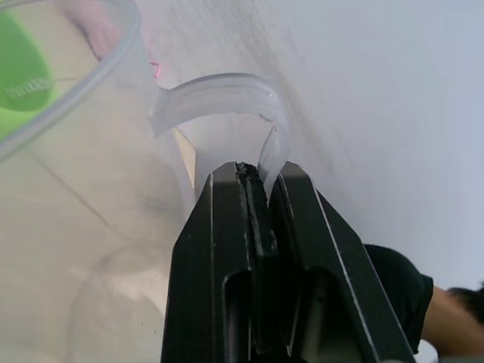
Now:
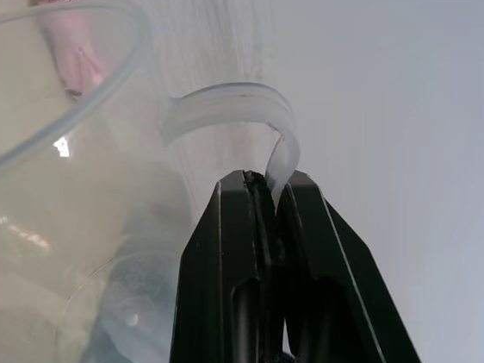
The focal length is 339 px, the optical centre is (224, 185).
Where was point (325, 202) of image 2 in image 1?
on the gripper
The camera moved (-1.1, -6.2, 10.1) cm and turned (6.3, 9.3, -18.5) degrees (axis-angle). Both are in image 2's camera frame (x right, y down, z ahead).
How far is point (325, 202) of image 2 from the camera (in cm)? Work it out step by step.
In image 1: it moves with the camera, so can't triangulate
Estimated depth ≈ 7.1 cm
